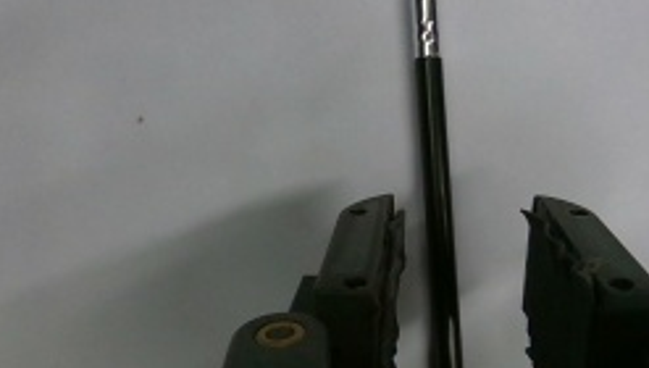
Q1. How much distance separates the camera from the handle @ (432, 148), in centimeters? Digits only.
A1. 12.2

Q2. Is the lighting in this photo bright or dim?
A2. Fairly dim

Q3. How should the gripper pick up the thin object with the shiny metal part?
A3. Close gently around its black shaft

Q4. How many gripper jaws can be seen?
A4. There are two gripper jaws in view.

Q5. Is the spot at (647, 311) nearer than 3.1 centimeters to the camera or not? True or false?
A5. false

